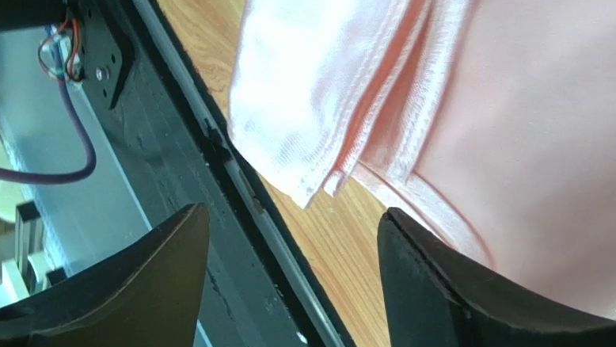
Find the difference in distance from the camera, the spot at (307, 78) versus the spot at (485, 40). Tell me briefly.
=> 0.050 m behind.
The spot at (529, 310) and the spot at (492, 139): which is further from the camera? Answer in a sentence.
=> The spot at (492, 139) is further away.
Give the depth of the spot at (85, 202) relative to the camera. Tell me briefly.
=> Somewhere near 0.524 m.
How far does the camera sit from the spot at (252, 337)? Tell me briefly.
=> Around 0.322 m.
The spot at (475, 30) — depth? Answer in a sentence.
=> It's 0.152 m away.
